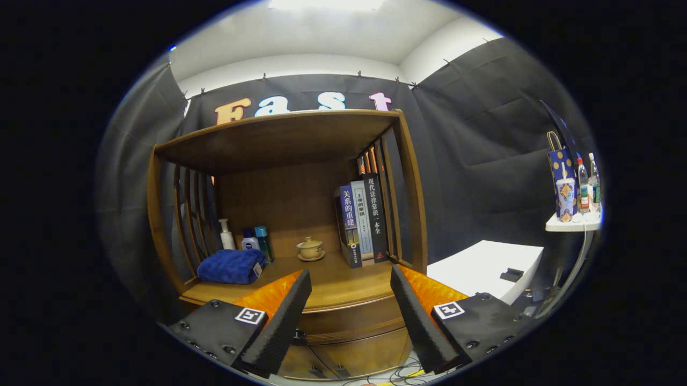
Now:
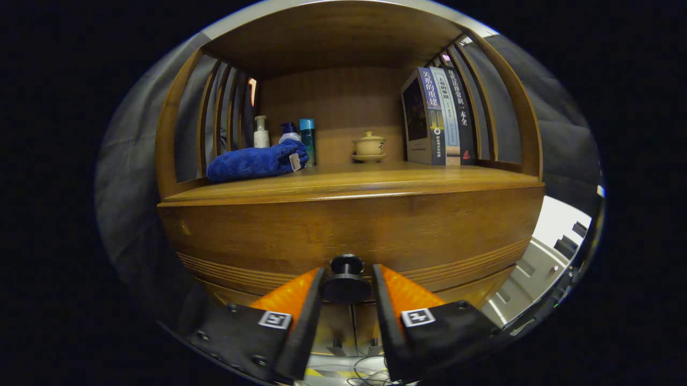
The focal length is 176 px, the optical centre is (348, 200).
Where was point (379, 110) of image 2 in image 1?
[317, 209]
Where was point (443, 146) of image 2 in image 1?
[358, 255]
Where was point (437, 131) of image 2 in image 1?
[353, 246]
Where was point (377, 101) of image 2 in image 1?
[315, 202]
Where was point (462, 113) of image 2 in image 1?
[376, 224]
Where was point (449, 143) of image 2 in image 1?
[364, 252]
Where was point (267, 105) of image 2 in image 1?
[226, 201]
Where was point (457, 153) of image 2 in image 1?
[371, 257]
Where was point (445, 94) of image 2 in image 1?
[361, 211]
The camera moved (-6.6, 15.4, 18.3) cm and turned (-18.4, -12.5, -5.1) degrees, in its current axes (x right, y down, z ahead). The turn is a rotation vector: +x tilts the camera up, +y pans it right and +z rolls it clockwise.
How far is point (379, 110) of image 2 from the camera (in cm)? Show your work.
In image 1: (317, 209)
Lens distortion: too large to triangulate
Depth by eye ≈ 48.9 cm
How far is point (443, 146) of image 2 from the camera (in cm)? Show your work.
In image 1: (358, 255)
Lens distortion: too large to triangulate
Depth by eye ≈ 30.9 cm
